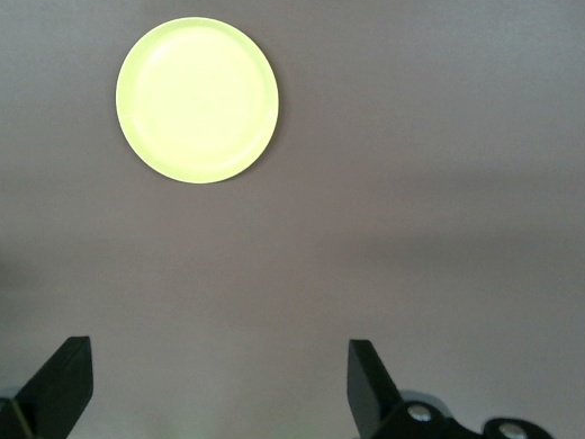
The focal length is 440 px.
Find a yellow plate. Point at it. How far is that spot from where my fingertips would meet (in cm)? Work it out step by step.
Where the fingertips would meet: pixel (225, 350), depth ~ 16.4 cm
Yellow plate: pixel (197, 91), depth ~ 49.9 cm
Forward = object depth - fingertip depth = 49.9 - 16.4 = 33.5 cm
Right of the fingertips ~ -5.4 cm
Down from the fingertips ~ -17.5 cm
Total distance = sqrt(forward**2 + right**2 + down**2) = sqrt(33.5**2 + (-5.4)**2 + (-17.5)**2) = 38.2 cm
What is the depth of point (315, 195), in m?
0.525
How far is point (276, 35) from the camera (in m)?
0.484
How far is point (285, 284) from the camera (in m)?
0.555
